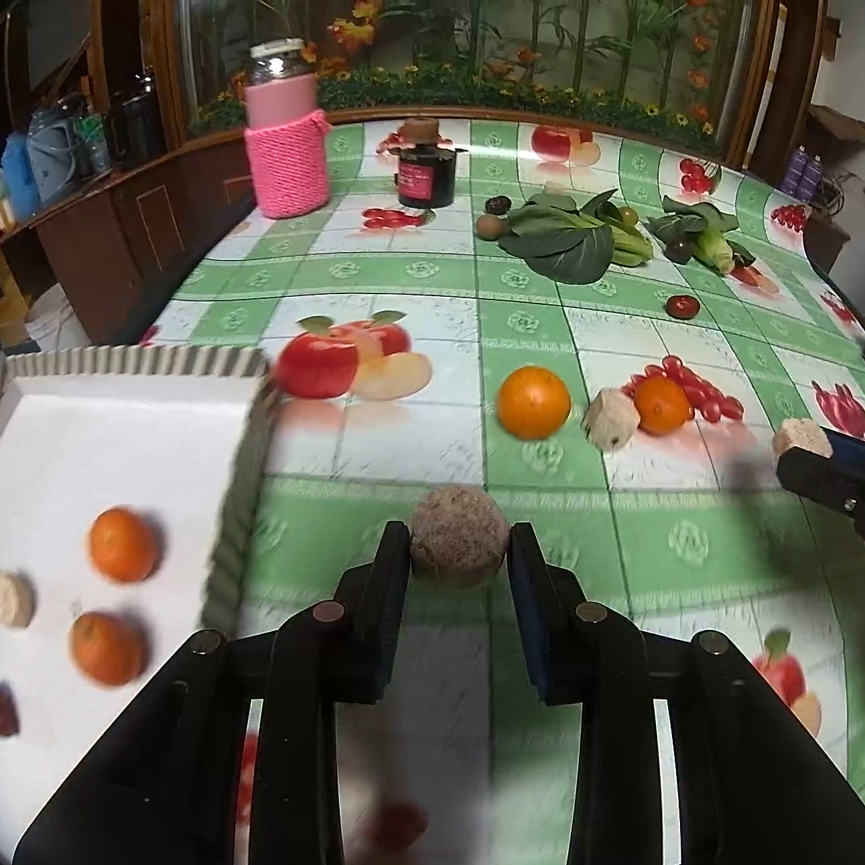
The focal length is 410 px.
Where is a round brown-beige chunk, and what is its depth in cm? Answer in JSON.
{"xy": [459, 547], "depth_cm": 10.9}
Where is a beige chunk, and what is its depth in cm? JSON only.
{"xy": [611, 419], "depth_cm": 18.5}
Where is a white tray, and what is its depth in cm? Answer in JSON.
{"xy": [127, 456], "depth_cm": 16.5}
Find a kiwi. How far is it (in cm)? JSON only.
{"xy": [492, 226], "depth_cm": 30.8}
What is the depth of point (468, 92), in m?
0.879
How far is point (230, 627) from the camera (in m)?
0.126
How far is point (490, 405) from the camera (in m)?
0.210
